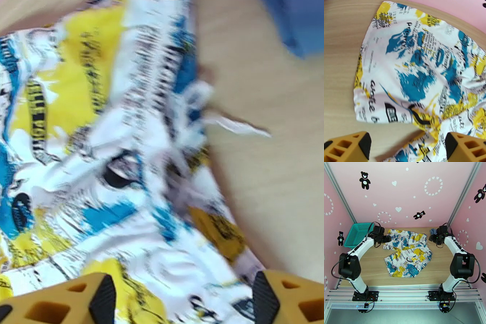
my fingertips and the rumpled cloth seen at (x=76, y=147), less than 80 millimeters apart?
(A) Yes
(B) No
B
